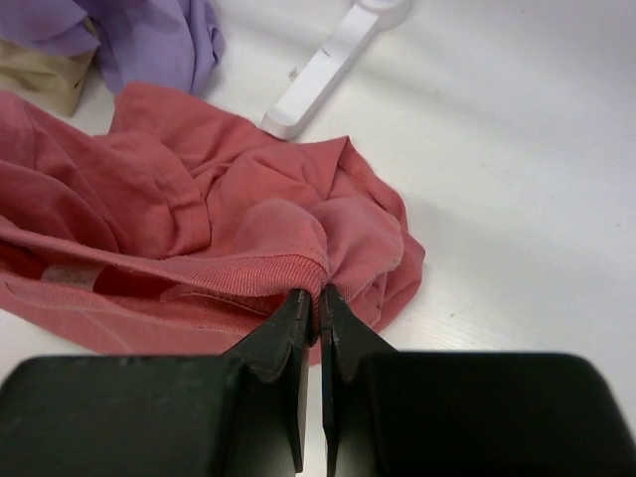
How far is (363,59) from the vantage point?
0.394 metres

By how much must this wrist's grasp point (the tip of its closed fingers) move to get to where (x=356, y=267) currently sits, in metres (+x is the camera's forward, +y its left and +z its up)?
(0.006, -0.016, 0.009)

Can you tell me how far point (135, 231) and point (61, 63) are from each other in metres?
0.195

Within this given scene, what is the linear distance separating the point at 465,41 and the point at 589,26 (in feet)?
0.413

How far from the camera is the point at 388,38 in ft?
1.307

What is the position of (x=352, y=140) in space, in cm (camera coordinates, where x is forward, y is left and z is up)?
(37.5, -3.6, 9.2)

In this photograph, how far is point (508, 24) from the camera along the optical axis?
1.300 feet

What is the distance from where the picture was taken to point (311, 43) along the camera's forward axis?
0.401 metres

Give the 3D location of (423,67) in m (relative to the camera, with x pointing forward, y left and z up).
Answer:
(0.390, -0.109, 0.170)

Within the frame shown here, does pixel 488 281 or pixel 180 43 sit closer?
pixel 488 281

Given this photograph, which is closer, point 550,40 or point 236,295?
point 236,295

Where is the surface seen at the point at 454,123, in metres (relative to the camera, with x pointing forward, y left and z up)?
(0.375, -0.135, 0.109)

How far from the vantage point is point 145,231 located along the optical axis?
30.7 centimetres

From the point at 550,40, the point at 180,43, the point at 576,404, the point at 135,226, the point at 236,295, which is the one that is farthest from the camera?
the point at 550,40

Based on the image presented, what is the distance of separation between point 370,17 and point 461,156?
16.4 centimetres

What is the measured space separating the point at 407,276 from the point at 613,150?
0.241 meters

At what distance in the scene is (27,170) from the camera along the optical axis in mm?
202

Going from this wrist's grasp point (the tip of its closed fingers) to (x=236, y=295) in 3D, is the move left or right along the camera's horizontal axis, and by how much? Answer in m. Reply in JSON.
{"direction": "left", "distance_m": 0.031}

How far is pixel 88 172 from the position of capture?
10.58 inches

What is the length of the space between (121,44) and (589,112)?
1.521 ft

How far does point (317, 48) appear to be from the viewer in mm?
399

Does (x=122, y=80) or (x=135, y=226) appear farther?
(x=122, y=80)

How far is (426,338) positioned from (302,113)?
22.9 centimetres

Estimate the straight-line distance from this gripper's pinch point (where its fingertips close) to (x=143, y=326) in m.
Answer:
0.087

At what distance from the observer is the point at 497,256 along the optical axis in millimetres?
346

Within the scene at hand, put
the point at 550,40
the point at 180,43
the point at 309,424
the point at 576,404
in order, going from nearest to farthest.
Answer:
the point at 576,404 < the point at 309,424 < the point at 180,43 < the point at 550,40

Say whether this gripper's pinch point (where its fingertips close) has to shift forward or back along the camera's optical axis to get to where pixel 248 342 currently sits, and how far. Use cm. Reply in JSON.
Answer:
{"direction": "back", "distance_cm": 5.9}
